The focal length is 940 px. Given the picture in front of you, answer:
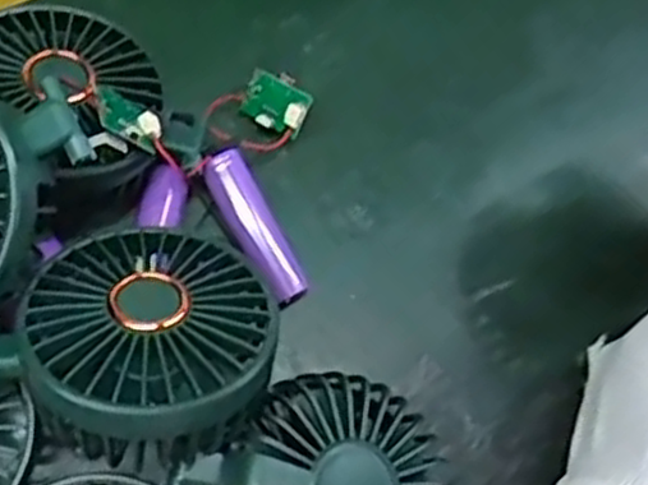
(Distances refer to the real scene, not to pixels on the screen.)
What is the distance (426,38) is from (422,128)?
49 millimetres

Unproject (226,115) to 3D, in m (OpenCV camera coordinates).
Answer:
(-0.043, -0.056, 0.415)

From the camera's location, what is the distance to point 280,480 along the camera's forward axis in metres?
0.32

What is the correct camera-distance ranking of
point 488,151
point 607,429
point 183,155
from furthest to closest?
point 488,151 > point 183,155 > point 607,429

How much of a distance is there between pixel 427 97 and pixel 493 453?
16.4 centimetres

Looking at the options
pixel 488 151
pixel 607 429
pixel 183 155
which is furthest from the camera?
pixel 488 151

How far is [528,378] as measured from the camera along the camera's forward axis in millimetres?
399

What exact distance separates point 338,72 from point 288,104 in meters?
0.04

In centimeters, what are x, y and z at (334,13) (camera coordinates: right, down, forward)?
(0.4, -10.4, 43.0)

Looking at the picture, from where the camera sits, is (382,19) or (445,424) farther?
(382,19)

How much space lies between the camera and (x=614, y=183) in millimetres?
457

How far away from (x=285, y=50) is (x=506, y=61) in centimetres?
11.0

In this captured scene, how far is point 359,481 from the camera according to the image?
0.33 m

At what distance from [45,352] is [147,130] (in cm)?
9.5

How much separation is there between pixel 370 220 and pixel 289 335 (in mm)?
61

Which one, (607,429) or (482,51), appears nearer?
(607,429)

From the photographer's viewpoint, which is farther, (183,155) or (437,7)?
(437,7)

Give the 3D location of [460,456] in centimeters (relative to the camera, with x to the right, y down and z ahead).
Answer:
(5.5, 8.6, 38.8)

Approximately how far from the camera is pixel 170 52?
16.92 inches

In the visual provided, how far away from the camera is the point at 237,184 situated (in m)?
0.39

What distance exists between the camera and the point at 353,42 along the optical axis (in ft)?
1.42

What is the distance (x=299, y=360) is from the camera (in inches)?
15.40

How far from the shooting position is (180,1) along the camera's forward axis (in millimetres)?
433
